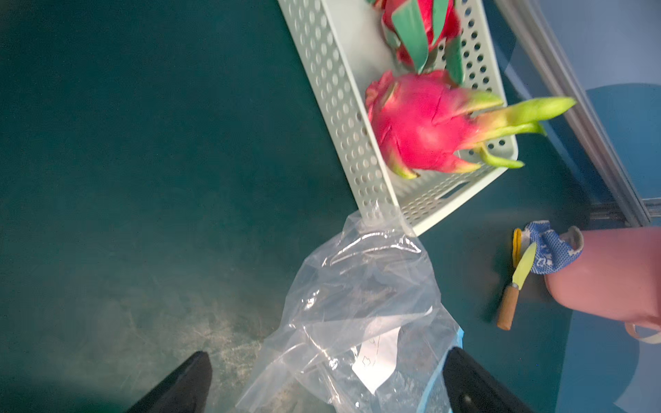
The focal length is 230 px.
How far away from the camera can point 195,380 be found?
0.08m

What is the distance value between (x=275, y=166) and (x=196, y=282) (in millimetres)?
141

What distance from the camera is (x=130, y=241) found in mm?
204

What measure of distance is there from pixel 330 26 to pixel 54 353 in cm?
34.6

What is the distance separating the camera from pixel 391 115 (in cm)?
26.7

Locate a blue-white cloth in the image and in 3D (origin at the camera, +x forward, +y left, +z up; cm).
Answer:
[547, 246], at (48.6, -45.1, -7.9)

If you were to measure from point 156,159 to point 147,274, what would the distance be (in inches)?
3.95

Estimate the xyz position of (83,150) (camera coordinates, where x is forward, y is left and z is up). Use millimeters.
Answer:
(195, 209, 44)

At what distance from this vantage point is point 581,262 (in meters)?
0.47

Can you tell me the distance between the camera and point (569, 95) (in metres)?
0.47

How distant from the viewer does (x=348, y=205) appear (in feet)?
1.01

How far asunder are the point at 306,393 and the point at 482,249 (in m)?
0.38

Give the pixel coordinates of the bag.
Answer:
(357,304)

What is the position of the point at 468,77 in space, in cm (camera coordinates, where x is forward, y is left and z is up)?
(35.1, -20.0, 17.4)

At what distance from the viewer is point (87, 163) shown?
0.20 metres

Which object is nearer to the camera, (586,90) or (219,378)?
(219,378)

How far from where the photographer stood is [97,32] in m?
0.21

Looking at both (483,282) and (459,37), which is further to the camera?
(483,282)

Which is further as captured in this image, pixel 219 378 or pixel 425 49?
pixel 425 49
